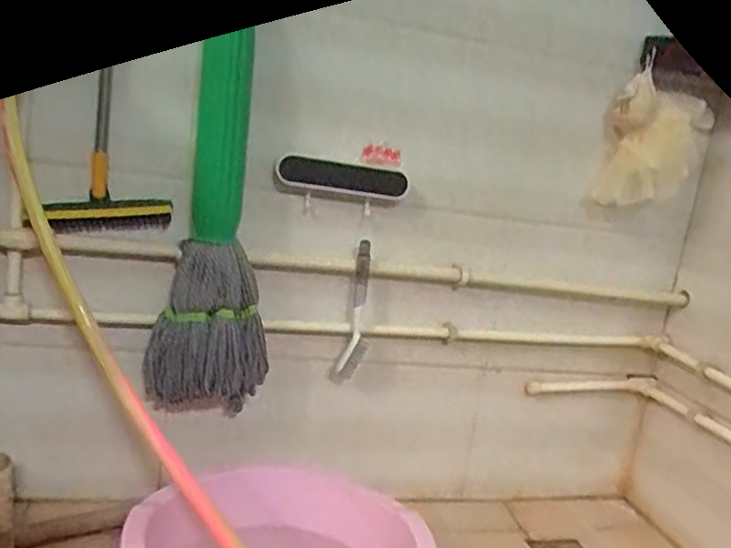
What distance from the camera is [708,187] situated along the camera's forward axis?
4.262ft

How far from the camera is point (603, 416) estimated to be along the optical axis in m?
1.371

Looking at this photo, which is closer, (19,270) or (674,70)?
(19,270)

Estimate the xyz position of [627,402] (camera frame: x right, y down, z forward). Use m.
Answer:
(0.561, 0.275, 1.377)

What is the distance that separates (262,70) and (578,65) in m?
0.645

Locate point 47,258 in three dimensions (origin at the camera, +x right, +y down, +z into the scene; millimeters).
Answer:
(-479, -23, 964)

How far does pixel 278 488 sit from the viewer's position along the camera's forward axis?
3.284 ft

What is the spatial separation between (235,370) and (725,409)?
2.927 ft

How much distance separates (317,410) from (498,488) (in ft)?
1.487

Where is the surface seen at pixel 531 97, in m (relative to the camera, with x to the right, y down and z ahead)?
(0.310, -0.329, 1.199)

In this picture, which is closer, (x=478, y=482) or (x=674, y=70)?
(x=674, y=70)

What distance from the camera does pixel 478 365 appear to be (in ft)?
4.178

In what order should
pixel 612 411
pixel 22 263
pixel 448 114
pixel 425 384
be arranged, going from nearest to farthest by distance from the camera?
pixel 22 263 → pixel 448 114 → pixel 425 384 → pixel 612 411

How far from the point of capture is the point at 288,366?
3.736ft

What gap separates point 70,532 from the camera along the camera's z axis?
1032mm

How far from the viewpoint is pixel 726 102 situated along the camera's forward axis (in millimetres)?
1218

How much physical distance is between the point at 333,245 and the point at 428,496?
0.569m

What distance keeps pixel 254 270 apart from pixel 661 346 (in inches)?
33.56

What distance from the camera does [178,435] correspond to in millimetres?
1162

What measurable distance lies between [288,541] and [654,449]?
2.648 ft

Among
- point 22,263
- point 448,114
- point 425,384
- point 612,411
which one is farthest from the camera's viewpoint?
point 612,411

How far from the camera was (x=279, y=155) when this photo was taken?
1.031 meters

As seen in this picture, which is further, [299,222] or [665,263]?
[665,263]
